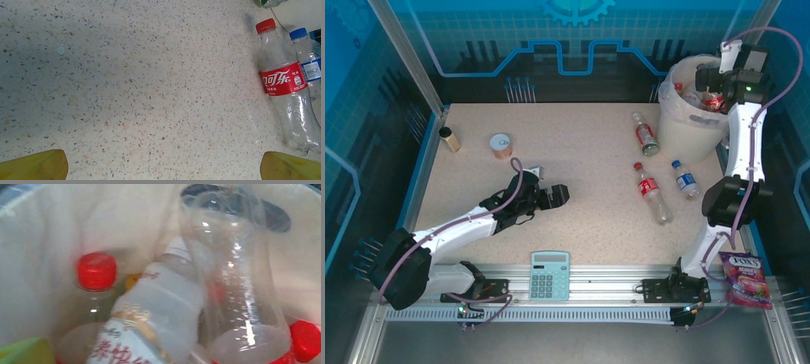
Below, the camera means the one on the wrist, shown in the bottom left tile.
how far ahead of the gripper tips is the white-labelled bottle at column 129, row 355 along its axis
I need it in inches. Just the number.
3.2

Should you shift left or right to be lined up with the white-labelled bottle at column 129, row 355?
left

